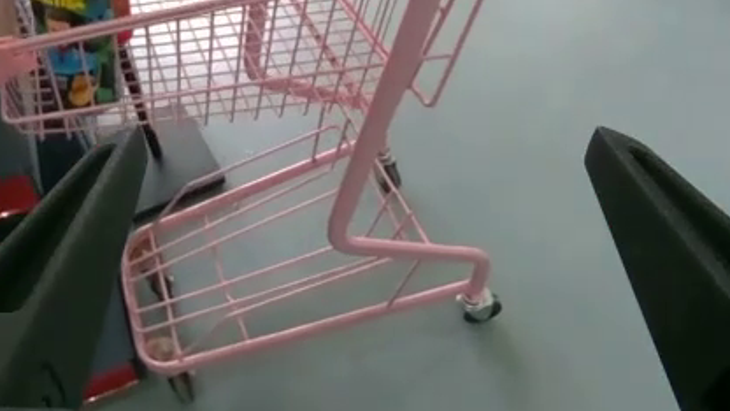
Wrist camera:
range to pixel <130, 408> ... 966 mm
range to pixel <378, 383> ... 1049 mm
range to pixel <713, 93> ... 1608 mm
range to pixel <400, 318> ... 1129 mm
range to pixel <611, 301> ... 1196 mm
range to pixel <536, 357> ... 1109 mm
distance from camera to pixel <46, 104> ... 511 mm
